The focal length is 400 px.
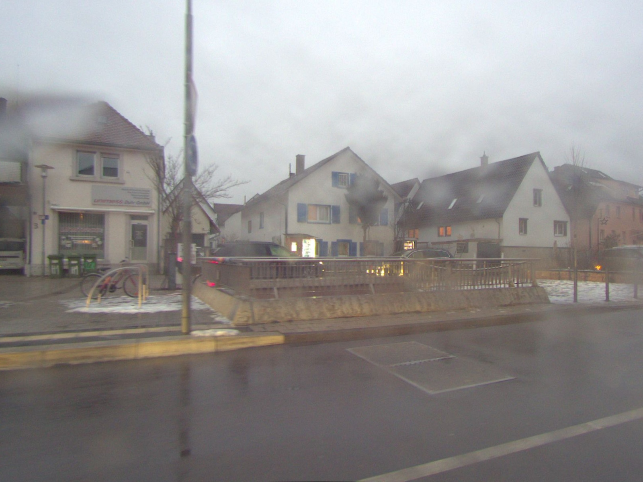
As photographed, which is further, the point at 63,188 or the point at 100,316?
the point at 63,188

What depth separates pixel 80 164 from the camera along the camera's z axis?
2421 cm

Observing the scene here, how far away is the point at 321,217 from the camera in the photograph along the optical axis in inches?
1036

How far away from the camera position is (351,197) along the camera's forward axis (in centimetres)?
2459

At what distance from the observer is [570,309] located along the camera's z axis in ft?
29.3

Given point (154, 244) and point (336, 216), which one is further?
point (336, 216)

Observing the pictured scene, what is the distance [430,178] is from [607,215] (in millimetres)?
19470

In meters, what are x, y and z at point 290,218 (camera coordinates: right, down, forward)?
(-1.96, -1.37, 25.07)

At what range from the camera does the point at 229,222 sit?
2769 inches

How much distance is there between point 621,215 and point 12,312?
54.8 meters

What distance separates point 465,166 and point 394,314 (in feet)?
119

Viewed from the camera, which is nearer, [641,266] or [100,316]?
[100,316]

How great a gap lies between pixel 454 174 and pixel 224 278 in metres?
36.6

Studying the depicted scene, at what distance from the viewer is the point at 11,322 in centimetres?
652

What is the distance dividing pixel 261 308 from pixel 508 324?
470 centimetres

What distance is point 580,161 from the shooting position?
63.3 feet

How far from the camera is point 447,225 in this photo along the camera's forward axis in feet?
121

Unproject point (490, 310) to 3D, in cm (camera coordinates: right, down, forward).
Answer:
(353, 139, 828)

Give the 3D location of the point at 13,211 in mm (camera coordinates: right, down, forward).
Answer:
(-19382, -1775, 24888)

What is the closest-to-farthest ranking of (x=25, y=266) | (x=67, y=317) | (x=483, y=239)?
(x=67, y=317) → (x=25, y=266) → (x=483, y=239)

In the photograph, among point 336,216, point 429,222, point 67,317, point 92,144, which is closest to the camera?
point 67,317

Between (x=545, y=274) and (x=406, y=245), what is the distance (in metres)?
9.89

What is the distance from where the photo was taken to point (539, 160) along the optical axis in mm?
33742
